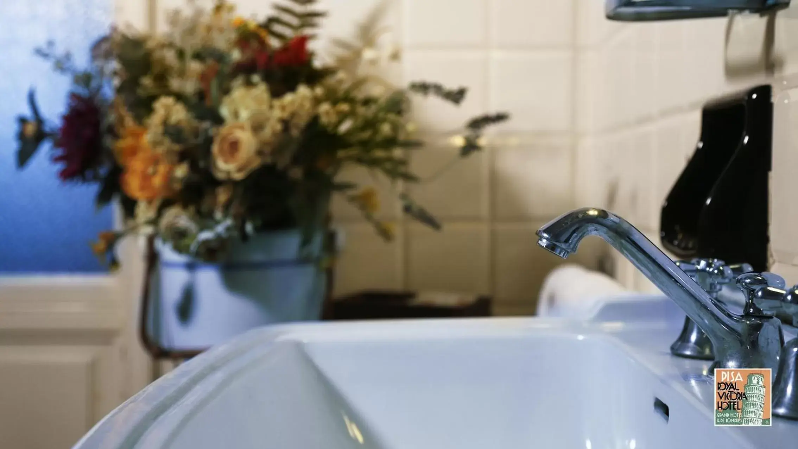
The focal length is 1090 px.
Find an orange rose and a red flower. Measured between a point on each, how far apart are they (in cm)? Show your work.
Orange rose: pixel (234, 152), depth ≈ 112.0 cm
Red flower: pixel (79, 138), depth ≈ 121.0 cm
Offset across the image ≈ 18.8 cm
Depth offset = 121.0 − 112.0 = 9.0 cm
Distance = √(offset across the image² + depth offset²) = √(18.8² + 9.0²) = 20.8 cm
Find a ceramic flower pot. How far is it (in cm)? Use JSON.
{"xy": [235, 290], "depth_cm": 118.6}
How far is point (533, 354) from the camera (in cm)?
92.6
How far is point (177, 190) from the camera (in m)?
1.16
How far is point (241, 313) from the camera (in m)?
1.19
